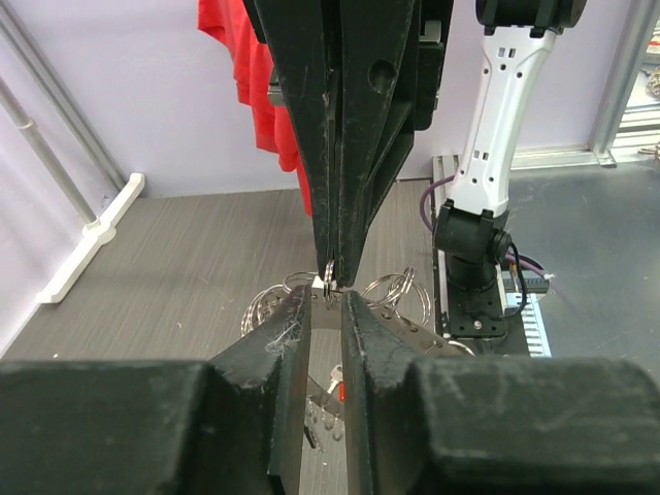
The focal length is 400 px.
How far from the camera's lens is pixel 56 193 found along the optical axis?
0.80 meters

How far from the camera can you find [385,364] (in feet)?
0.26

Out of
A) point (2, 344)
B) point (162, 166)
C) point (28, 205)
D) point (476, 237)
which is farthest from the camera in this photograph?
point (162, 166)

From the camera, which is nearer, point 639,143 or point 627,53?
point 627,53

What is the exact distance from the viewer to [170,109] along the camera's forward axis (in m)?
0.81

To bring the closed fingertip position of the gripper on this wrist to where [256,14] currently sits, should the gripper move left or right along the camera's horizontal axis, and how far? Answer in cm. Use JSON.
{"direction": "left", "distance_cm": 2.3}

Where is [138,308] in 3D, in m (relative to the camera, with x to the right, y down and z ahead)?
(-0.324, 0.100, 0.679)

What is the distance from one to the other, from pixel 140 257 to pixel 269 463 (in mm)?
790

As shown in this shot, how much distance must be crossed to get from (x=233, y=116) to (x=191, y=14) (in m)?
0.19

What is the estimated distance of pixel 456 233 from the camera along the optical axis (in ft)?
1.60

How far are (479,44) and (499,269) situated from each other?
37.0 centimetres

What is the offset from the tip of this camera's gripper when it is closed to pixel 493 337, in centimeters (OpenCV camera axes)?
(21.2, 9.7, 36.8)

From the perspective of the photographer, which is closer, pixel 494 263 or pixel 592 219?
pixel 494 263

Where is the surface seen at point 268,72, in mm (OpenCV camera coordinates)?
(-66, -190, 432)

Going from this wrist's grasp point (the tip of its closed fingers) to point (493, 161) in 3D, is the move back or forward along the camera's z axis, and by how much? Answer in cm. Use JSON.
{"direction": "forward", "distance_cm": 29.5}

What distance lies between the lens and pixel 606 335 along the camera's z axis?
495mm

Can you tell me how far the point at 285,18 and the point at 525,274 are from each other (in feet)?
1.81

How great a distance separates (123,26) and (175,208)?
346 millimetres

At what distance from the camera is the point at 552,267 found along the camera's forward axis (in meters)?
0.58

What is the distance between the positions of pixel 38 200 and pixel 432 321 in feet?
2.47

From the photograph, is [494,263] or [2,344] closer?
[494,263]

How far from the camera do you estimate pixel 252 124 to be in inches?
31.51

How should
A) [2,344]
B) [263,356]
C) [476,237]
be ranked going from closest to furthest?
[263,356] < [476,237] < [2,344]

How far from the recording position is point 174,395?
0.03 m

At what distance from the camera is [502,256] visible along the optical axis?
486 millimetres

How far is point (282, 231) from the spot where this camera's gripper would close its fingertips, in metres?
0.60

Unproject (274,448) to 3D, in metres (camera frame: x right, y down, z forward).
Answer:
(-0.009, 0.031, 0.064)
